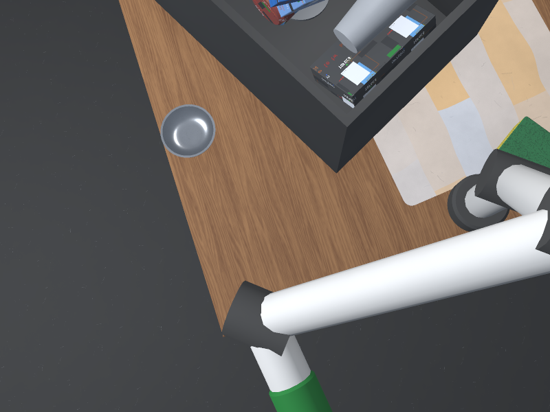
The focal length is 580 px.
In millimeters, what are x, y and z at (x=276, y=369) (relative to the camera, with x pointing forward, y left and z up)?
(581, -2, -164)

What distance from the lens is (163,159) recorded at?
5.308 ft

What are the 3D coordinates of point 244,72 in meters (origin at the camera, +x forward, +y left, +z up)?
(0.810, 0.043, 0.187)

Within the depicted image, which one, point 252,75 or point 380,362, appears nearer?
point 252,75

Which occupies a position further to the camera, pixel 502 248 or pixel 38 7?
pixel 38 7

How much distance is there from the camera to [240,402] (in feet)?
4.901

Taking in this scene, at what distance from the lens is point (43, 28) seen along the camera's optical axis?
1.707 metres

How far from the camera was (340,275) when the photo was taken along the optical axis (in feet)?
1.735

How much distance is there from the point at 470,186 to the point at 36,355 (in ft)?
4.082

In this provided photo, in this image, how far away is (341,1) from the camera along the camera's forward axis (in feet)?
2.920

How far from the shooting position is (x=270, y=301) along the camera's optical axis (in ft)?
1.877

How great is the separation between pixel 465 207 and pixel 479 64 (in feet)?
0.753

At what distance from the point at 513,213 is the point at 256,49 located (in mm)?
434

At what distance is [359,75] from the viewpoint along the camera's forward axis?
808mm

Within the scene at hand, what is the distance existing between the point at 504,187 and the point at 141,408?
1.199 metres

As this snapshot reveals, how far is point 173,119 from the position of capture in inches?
33.91
